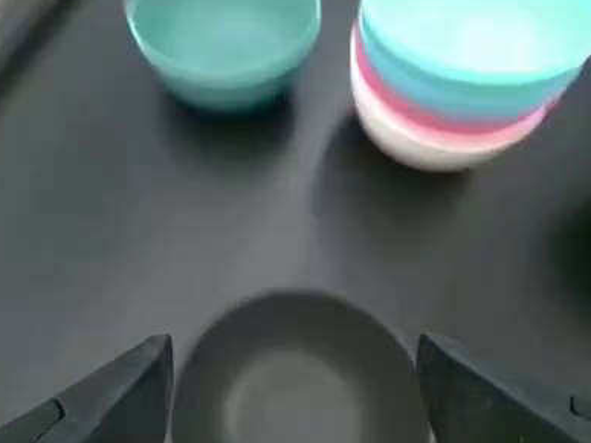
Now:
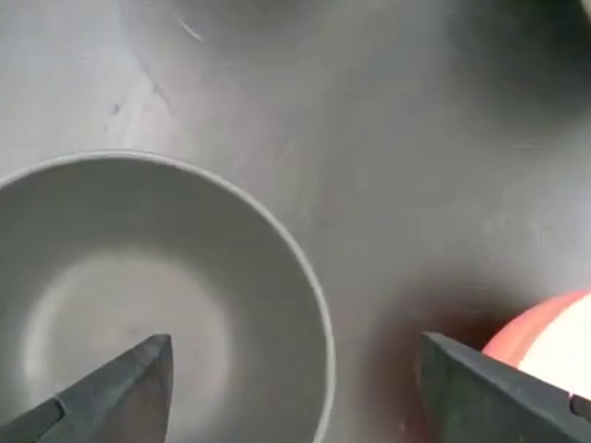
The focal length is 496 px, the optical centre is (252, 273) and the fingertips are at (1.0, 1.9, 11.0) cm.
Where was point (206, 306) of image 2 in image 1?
[341, 389]
